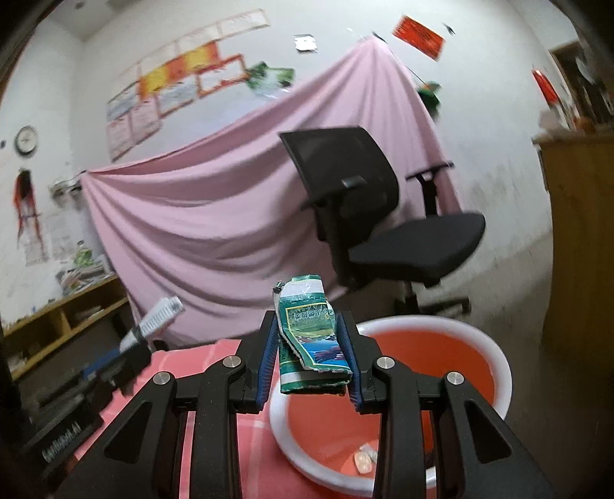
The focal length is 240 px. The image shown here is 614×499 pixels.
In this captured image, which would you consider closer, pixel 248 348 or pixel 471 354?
pixel 248 348

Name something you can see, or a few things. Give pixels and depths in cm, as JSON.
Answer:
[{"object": "green packet", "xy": [309, 338], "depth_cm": 10.3}]

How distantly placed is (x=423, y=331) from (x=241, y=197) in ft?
3.026

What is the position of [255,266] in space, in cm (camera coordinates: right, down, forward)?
(-22.2, 4.4, 104.4)

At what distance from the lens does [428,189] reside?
0.845 m

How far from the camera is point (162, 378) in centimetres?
6.6

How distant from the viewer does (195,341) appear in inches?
40.82

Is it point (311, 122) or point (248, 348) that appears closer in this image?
point (248, 348)

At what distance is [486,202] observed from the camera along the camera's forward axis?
1.081m

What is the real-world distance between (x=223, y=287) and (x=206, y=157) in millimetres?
619

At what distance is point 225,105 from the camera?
964mm

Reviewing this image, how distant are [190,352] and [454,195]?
118.4 centimetres

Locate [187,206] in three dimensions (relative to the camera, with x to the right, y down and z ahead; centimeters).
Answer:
(-56.0, -23.6, 101.0)

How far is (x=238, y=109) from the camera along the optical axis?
0.971 meters

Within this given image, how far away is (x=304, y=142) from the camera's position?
2.622 ft

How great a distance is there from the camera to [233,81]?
0.937 m

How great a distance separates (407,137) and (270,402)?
3.848ft

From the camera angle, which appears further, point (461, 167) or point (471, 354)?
point (461, 167)
